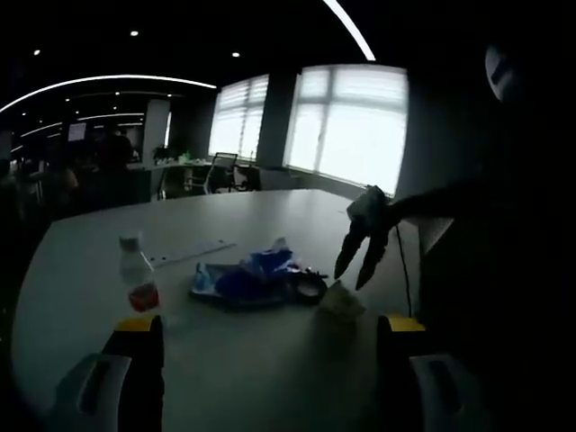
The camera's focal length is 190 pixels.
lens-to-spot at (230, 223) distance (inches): 29
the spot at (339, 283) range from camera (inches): 15
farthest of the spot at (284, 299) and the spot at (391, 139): spot at (391, 139)
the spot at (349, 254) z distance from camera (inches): 16
